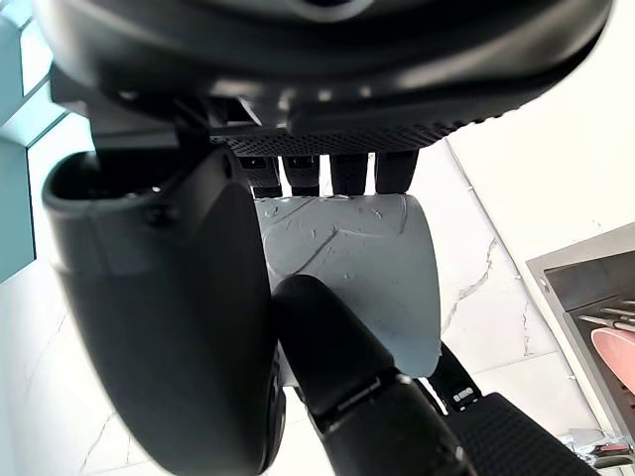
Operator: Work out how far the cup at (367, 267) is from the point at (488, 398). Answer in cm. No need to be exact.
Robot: 9 cm.
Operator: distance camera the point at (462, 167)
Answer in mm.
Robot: 674 mm.
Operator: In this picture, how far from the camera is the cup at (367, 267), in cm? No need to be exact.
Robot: 12 cm.
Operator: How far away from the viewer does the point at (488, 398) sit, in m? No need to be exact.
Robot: 0.14 m.
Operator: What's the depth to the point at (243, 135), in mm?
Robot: 70 mm.
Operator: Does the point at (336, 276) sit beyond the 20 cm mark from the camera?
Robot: No.
